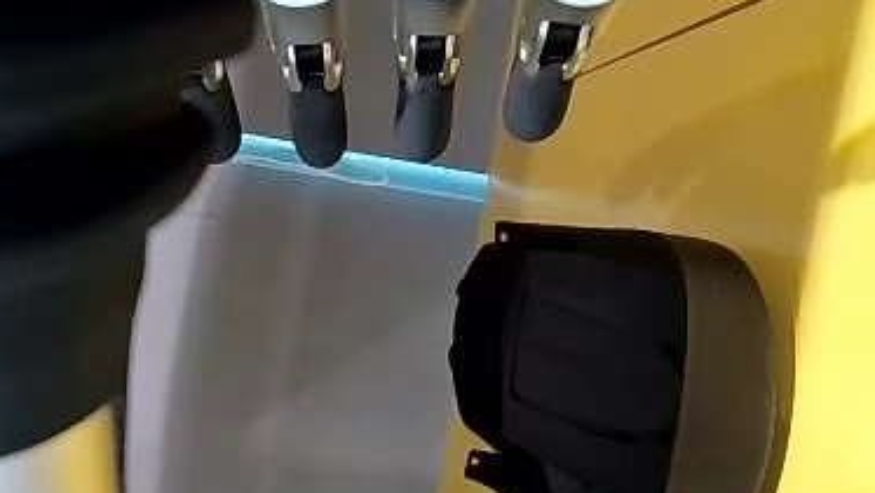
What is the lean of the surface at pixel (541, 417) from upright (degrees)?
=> around 84°
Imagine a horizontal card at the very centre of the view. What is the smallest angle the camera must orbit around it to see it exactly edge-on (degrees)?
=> around 17°
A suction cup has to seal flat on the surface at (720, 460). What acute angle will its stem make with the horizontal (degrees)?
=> around 2°
